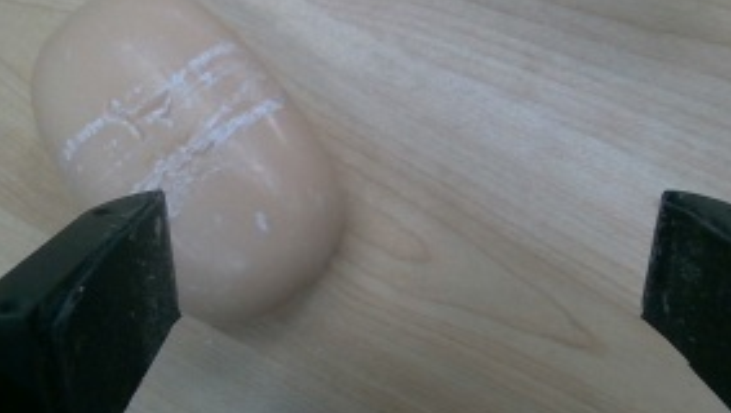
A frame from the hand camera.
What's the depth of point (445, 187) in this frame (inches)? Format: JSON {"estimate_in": 5.9}
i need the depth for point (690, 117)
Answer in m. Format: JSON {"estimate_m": 0.143}
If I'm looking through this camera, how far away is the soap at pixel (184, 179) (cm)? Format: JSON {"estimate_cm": 12.9}
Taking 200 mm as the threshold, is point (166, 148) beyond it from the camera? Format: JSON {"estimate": false}
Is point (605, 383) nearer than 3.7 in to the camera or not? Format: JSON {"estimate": false}
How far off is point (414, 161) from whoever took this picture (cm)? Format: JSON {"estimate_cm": 15.1}
